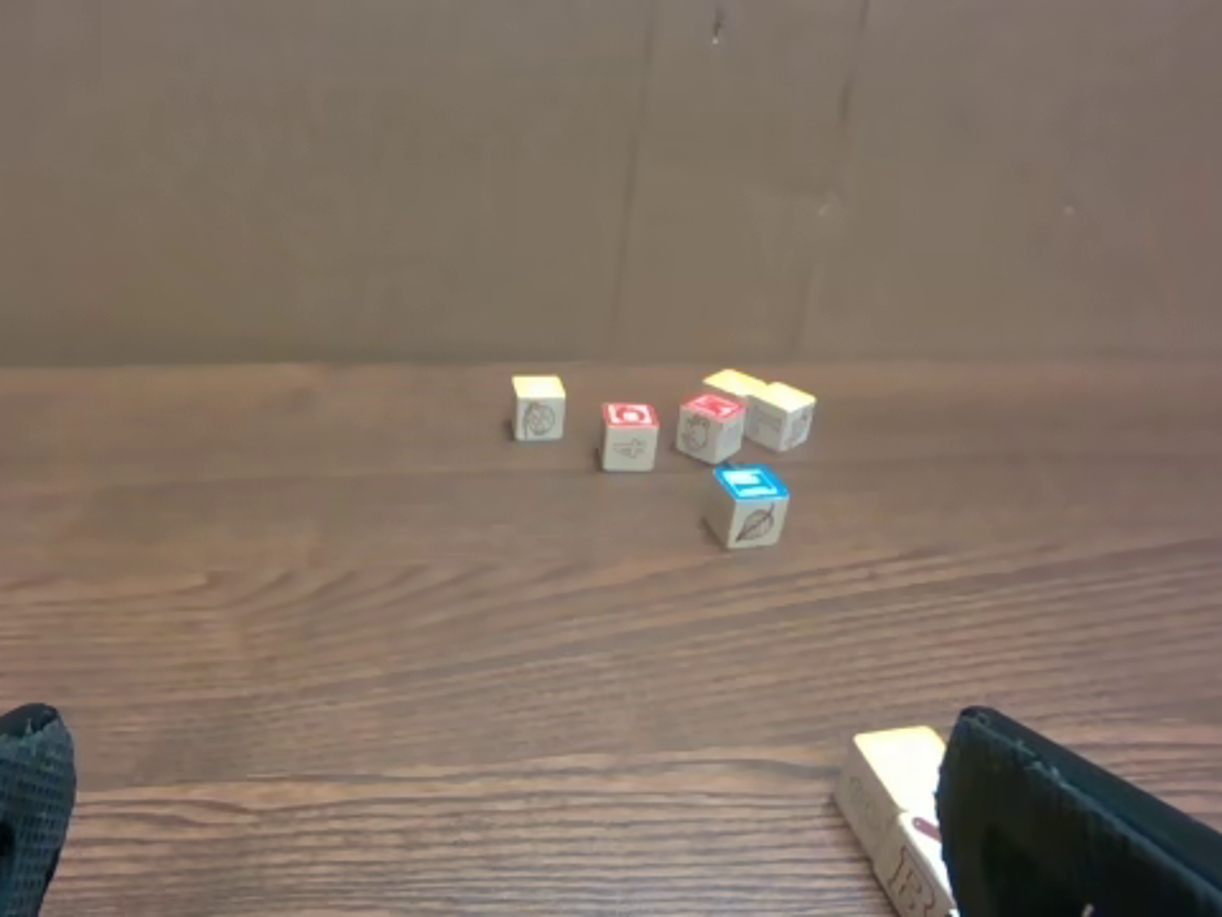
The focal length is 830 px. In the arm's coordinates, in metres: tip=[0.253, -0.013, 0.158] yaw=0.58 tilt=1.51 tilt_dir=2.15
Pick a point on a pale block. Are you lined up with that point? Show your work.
Pale block: pixel (749, 500)
Going straight down, the gripper lands: below the picture
Offset right in the picture ≈ 0.132 m
Offset up in the picture ≈ 0.278 m
Picture right, in the arm's axes = (cos(yaw), sin(yaw)) = (cos(0.58), sin(0.58)) = (0.836, 0.548)
Picture up, in the arm's axes = (-sin(yaw), cos(yaw)) = (-0.548, 0.836)
Move = offset right × picture right + offset up × picture up = 0.132 × (0.836, 0.548) + 0.278 × (-0.548, 0.836) = (-0.042, 0.305) m
New position = tip + move = (0.253, -0.013) + (-0.042, 0.305) = (0.211, 0.292) m
Distance to move = √((-0.042)² + 0.305²) = 0.308 m
Lined up (within 0.02 m)? 0.308 ≥ 0.02, so no
